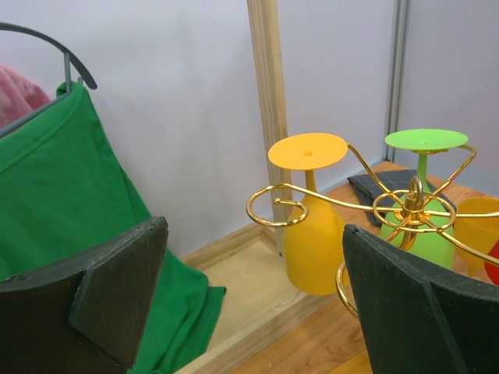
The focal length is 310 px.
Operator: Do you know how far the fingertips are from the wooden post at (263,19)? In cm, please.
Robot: 34.4 centimeters
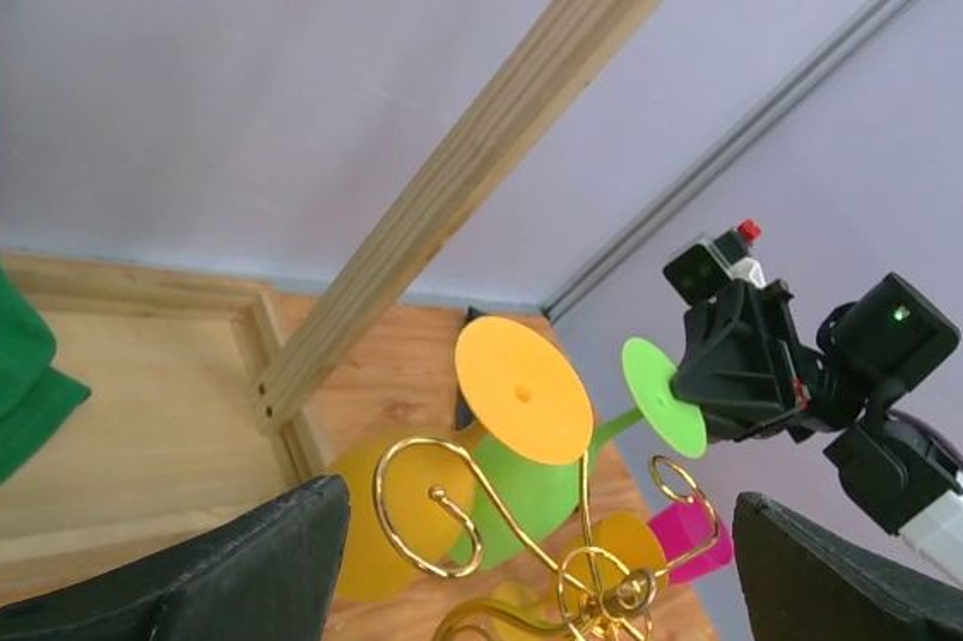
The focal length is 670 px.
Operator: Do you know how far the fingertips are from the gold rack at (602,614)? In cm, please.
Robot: 15.2 centimeters
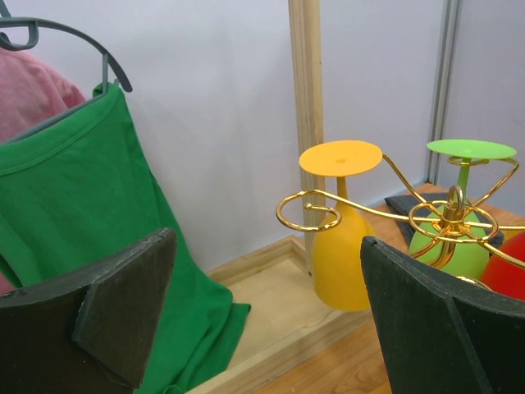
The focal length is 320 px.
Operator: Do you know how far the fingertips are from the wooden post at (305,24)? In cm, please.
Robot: 35.2 centimeters
